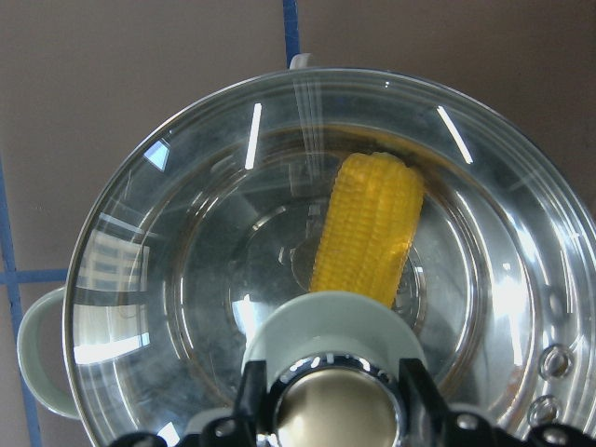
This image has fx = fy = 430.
Which sits further from the lens, the spot at (242, 351) or the spot at (169, 237)? Format: JSON
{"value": "spot at (242, 351)"}

the spot at (162, 163) or the spot at (565, 43) nearer to camera
Format: JSON
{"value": "spot at (162, 163)"}

depth of the spot at (342, 233)
(in centimeters) Format: JSON
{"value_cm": 24}

The spot at (342, 233) from the spot at (242, 351), distance in centimeters? Format: JSON
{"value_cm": 12}

What depth does the camera see the spot at (508, 237) at in centimeters? Format: JSON
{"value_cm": 20}

I'm wondering how far the spot at (169, 237) is from the spot at (508, 237). (in centimeters) Format: JSON
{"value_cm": 17}

If I'm looking through this camera, how far away is the spot at (417, 116) in centimeters? Format: JSON
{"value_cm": 19}

Give an estimate of the distance between the spot at (162, 163) and the spot at (565, 43). (in centimeters) Format: JSON
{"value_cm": 29}

